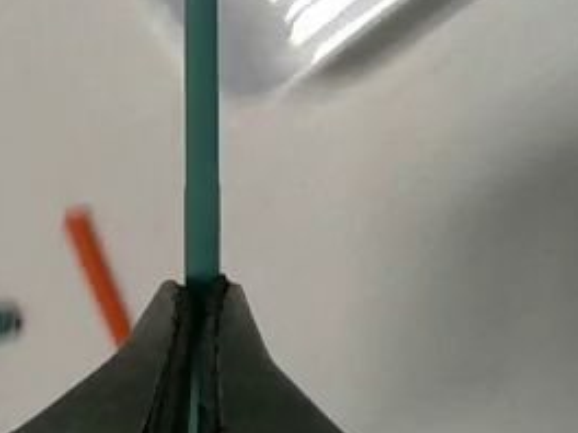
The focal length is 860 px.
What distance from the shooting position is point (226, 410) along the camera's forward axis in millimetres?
90

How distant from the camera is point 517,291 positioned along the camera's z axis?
0.25 m

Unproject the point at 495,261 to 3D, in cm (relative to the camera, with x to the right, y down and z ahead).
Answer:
(5.9, 1.3, 25.1)

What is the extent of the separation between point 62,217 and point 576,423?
0.587ft

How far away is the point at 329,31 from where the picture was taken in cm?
24.5

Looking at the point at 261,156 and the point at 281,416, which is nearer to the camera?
the point at 281,416

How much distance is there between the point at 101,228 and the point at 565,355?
0.15 meters

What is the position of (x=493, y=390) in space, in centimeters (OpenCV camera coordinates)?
(6.2, 5.3, 26.3)

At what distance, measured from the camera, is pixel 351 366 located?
27.7cm

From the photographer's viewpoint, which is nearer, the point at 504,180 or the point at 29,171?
the point at 504,180

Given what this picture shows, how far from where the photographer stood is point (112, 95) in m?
0.28

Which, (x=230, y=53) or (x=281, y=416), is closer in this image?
(x=281, y=416)

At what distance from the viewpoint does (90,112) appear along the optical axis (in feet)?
0.92

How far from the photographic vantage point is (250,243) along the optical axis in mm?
275

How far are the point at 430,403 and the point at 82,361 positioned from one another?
0.13 m

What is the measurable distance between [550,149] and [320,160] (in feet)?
0.21

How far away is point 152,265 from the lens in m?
0.29
